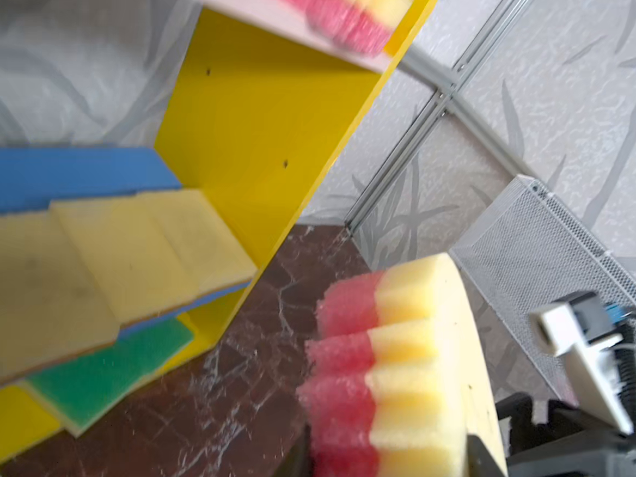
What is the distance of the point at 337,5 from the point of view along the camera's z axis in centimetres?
19.8

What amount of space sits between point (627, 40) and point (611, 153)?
0.17 m

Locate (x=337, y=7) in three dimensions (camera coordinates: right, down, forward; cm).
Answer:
(1.2, -11.4, 19.8)

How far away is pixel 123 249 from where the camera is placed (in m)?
0.35

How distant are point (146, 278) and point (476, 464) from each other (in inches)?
12.70

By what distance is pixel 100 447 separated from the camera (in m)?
0.40

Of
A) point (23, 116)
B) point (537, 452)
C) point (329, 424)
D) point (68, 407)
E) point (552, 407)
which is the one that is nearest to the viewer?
point (329, 424)

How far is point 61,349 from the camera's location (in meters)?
0.28

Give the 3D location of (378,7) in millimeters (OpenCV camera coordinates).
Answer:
(35, -121, 205)

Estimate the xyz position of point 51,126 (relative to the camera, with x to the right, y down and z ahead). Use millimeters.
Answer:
(-307, -124, 509)

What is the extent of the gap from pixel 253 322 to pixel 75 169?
0.28 meters

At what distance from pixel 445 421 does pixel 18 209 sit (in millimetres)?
394

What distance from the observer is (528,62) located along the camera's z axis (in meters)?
0.63

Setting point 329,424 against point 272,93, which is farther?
point 272,93

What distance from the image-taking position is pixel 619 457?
0.17 m

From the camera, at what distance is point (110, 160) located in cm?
44.5

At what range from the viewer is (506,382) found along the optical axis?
66.5 centimetres

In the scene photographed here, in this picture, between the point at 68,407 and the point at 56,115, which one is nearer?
the point at 68,407

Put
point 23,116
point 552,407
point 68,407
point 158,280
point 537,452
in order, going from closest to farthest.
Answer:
point 537,452 → point 552,407 → point 158,280 → point 68,407 → point 23,116

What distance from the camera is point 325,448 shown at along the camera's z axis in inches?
3.52

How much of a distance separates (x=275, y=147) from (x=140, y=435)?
31.1 centimetres

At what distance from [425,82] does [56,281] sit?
2.127 ft

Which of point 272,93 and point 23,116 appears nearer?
point 272,93
